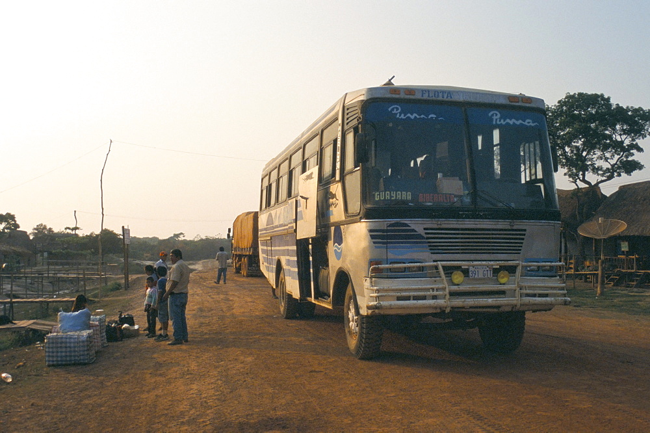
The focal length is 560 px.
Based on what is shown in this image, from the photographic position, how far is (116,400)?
262 inches

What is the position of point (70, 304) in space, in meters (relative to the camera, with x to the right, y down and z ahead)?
(-11.29, 3.91, 24.97)

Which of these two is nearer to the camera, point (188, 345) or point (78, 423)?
point (78, 423)

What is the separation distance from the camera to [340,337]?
10.5 meters

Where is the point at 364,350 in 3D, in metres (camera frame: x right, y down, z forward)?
(0.55, 1.87, 7.84)

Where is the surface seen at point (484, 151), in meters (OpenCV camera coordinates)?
(2.16, -0.88, 7.62)

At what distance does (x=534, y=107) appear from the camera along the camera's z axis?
7996mm

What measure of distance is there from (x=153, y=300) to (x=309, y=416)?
6.48 metres

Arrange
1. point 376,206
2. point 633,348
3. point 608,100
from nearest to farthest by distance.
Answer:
point 376,206 < point 633,348 < point 608,100

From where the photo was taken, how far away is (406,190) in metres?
7.33

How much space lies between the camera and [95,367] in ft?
28.6

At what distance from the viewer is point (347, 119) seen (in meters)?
8.16

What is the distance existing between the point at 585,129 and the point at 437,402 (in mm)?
26231

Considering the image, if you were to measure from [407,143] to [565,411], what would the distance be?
12.3 feet

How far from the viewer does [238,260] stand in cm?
3441

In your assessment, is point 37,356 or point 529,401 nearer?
point 529,401

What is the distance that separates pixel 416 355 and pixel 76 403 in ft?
15.3

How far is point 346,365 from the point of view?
780cm

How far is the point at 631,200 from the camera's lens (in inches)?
1078

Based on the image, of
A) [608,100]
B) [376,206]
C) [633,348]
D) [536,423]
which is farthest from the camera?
[608,100]

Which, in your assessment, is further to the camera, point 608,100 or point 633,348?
point 608,100

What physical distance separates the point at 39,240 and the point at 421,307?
70.8m

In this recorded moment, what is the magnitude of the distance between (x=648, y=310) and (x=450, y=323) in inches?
385
